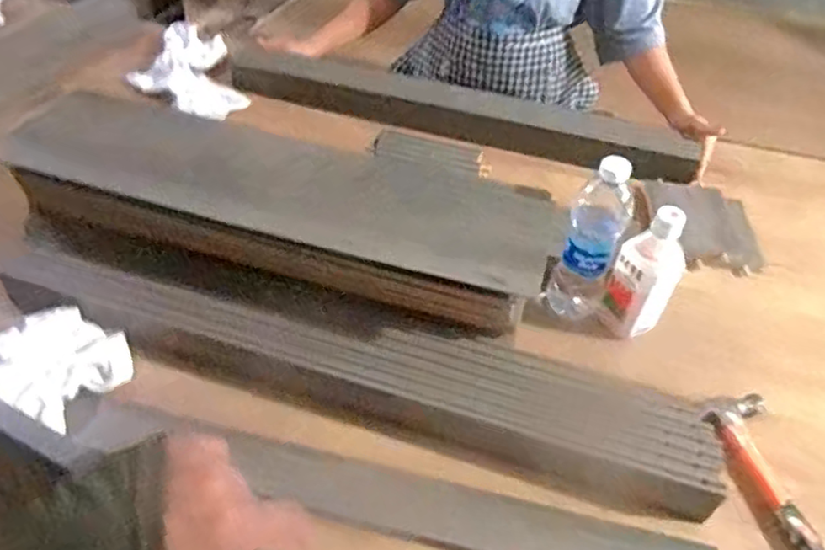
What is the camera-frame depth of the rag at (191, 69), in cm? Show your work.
Edges: (125, 75), (250, 104)
Real size across the line of sight ≈ 24.9 cm
Apparent size = sqrt((250 - 125)^2 + (104 - 75)^2) = 128 px
Focal length ≈ 620 px
Depth = focal length * real size / apparent size = 620 * 24.9 / 128 = 120.6 cm
